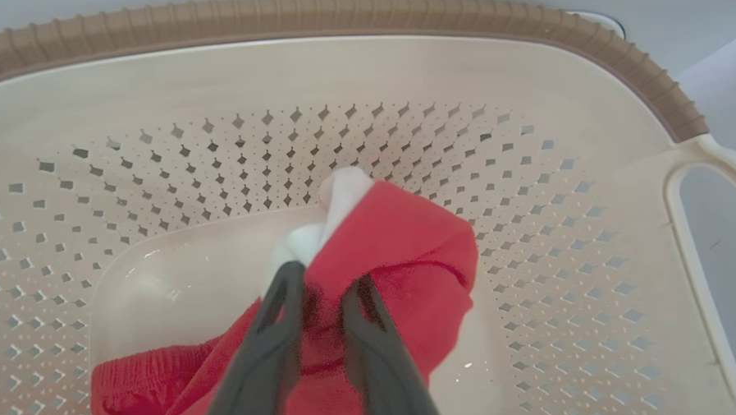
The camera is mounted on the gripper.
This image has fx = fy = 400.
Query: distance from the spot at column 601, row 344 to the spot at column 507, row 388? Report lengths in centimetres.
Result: Approximately 6.5 cm
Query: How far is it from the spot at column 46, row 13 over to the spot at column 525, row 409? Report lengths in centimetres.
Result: Approximately 26.1 cm
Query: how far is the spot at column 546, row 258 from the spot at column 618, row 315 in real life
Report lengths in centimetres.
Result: Approximately 3.7 cm
